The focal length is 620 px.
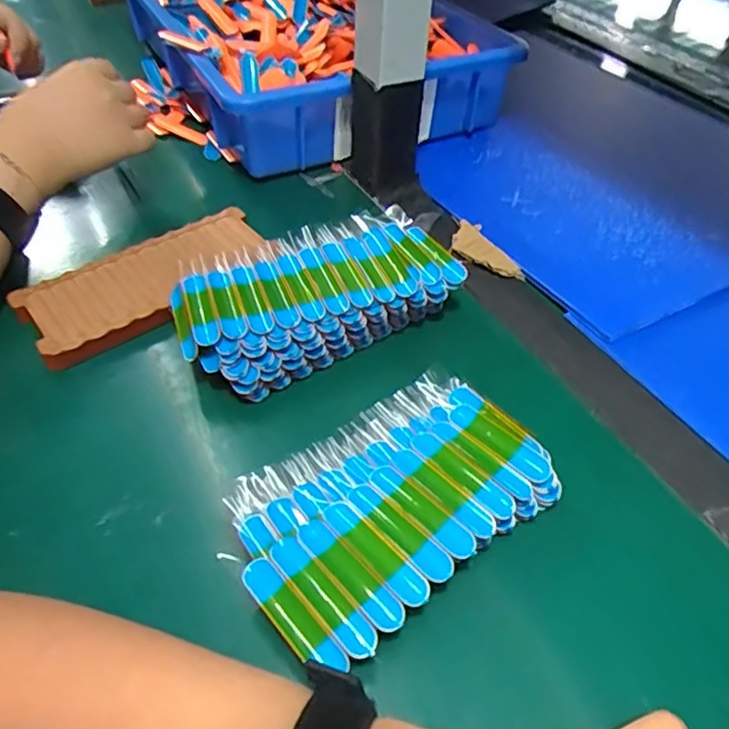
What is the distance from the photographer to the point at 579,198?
526 millimetres

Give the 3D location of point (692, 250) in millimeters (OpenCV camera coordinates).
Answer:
(251, -87, 476)

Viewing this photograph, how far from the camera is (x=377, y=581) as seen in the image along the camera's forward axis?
278mm

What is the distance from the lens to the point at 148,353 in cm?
41.0

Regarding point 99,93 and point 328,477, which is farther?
point 99,93

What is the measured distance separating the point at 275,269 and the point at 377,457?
14.7 cm

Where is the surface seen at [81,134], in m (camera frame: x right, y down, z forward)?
(-0.214, -0.174, 0.470)

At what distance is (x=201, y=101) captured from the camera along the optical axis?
648 mm

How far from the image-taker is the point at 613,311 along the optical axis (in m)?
0.426

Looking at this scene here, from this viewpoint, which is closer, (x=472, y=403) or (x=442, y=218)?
(x=472, y=403)

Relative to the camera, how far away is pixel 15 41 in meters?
0.592

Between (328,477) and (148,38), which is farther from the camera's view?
(148,38)

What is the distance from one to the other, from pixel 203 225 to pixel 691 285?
0.360 meters

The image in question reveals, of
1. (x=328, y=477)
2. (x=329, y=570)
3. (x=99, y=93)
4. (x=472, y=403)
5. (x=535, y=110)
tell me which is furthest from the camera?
(x=535, y=110)

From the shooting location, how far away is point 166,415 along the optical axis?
36.7cm

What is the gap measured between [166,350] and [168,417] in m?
0.065

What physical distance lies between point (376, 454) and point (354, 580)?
6.9cm

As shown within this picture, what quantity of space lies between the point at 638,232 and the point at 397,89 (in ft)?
0.715

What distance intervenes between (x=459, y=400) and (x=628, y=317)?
0.500 ft

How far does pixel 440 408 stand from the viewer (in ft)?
1.146

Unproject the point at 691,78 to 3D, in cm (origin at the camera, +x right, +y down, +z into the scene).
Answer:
(39.4, -34.5, 75.0)

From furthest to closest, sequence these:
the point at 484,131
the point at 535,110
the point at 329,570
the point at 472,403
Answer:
the point at 535,110 → the point at 484,131 → the point at 472,403 → the point at 329,570

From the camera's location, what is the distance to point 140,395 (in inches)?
14.97
